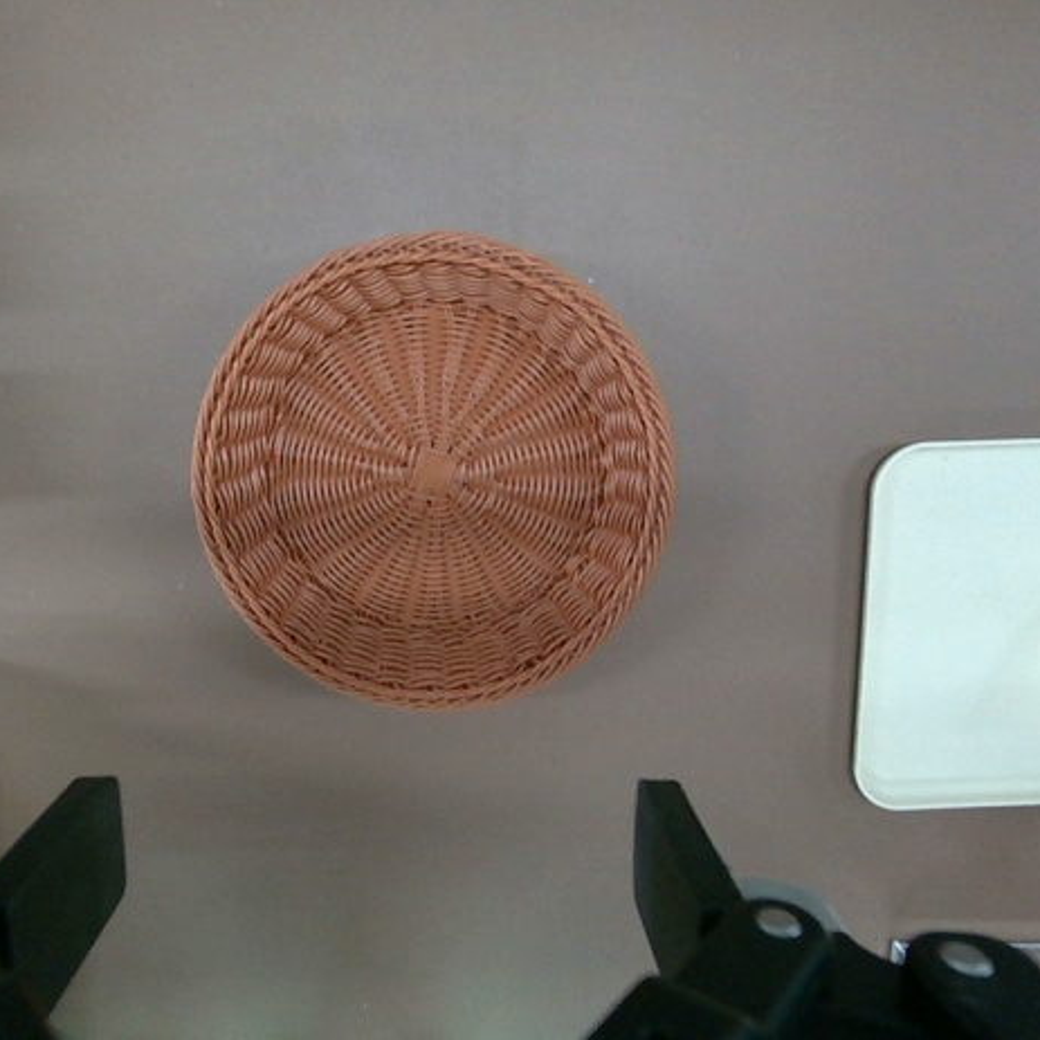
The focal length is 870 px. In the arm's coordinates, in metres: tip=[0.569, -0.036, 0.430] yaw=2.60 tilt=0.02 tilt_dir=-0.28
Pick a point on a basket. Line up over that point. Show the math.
Basket: at (434, 466)
Going straight down, the gripper lands at: (438, 484)
Error right in the image ≈ -0.003 m
Error up in the image ≈ 0.012 m
Image right, in the arm's axes = (cos(yaw), sin(yaw)) = (cos(2.60), sin(2.60)) = (-0.857, 0.516)
Image up, in the arm's axes = (-sin(yaw), cos(yaw)) = (-0.516, -0.857)
Move = error right × image right + error up × image up = -0.003 × (-0.857, 0.516) + 0.012 × (-0.516, -0.857) = (-0.004, -0.012) m
New position = tip + move = (0.569, -0.036) + (-0.004, -0.012) = (0.565, -0.048) m
Length of the move = √((-0.004)² + (-0.012)²) = 0.013 m
Lined up to begin with (within 0.02 m)? 0.013 < 0.02, so yes
